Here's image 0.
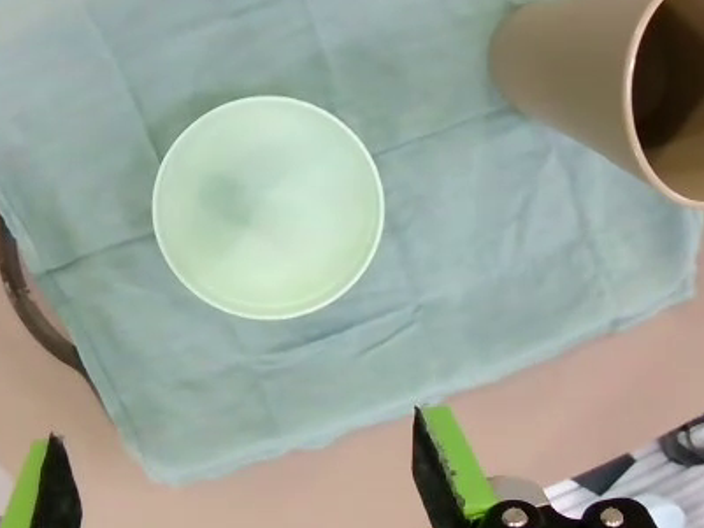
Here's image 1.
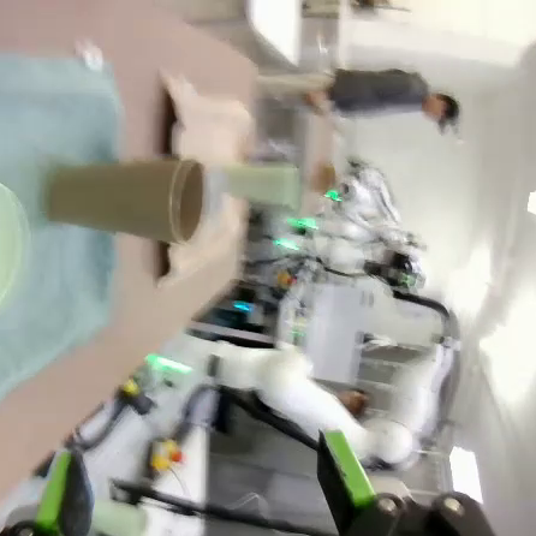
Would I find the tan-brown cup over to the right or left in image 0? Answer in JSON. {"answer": "right"}
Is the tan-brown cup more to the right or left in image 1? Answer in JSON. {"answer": "left"}
